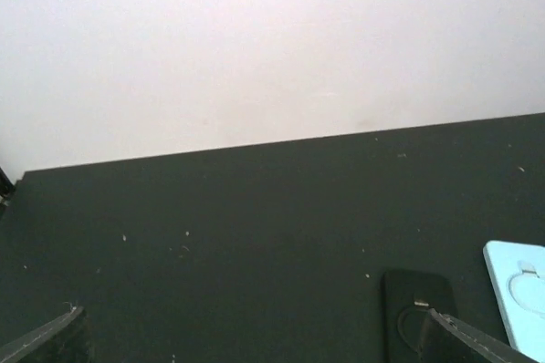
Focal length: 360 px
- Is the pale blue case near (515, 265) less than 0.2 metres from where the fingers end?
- no
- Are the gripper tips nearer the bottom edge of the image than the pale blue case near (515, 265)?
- yes
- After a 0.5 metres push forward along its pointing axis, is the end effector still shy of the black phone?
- no
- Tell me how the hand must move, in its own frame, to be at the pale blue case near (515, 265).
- 0.301 metres to the right, 0.167 metres down, 0.278 metres forward
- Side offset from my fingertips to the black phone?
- 0.171 metres to the right
